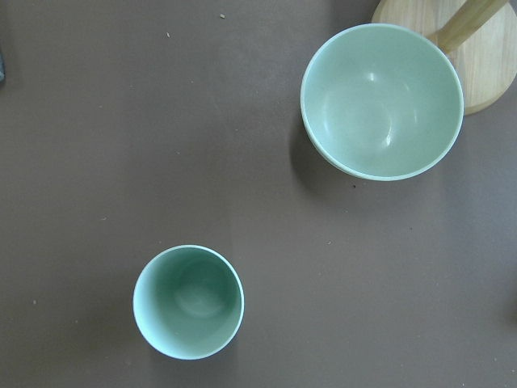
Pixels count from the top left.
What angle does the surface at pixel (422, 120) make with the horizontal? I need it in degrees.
54
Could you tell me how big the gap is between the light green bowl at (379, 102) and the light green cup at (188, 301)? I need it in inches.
4.6
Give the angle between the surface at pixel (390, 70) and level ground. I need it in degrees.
55
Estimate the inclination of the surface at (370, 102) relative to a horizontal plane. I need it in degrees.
8
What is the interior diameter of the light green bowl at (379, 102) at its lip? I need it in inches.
5.0
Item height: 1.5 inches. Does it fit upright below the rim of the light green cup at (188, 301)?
Yes
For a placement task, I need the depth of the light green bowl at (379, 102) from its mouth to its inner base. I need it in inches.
2.0
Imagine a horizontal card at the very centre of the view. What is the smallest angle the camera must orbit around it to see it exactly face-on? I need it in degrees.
7
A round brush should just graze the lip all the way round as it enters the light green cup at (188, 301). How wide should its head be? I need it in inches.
2.8
